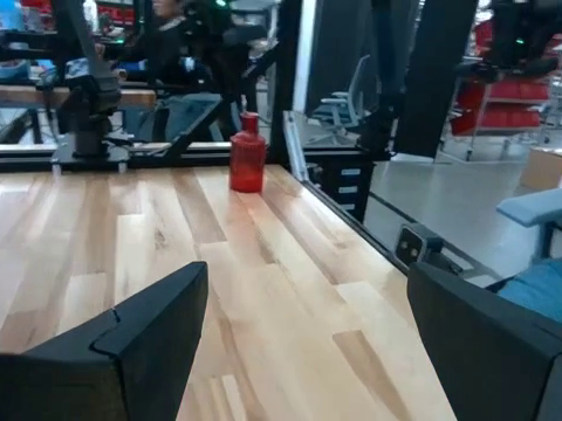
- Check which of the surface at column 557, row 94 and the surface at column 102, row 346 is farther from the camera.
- the surface at column 557, row 94
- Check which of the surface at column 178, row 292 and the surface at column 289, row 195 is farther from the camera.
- the surface at column 289, row 195
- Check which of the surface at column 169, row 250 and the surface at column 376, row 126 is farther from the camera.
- the surface at column 376, row 126
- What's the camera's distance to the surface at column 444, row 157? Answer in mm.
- 4112 mm
